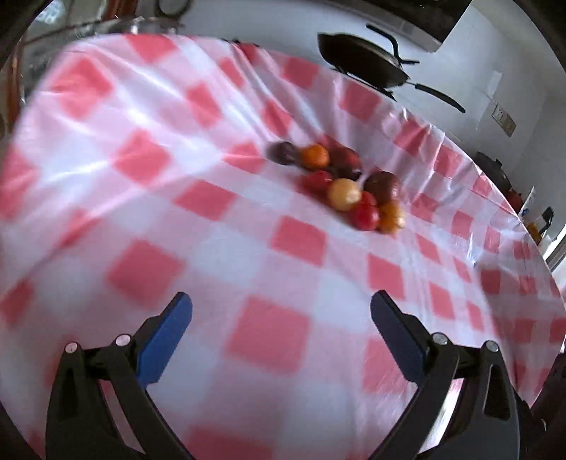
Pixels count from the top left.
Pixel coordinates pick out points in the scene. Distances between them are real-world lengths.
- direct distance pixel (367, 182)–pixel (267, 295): 24 centimetres
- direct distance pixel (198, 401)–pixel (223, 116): 31 centimetres
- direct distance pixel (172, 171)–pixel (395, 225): 29 centimetres
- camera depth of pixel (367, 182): 32 centimetres
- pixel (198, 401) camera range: 10 centimetres
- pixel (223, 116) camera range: 25 centimetres
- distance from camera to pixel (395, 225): 27 centimetres
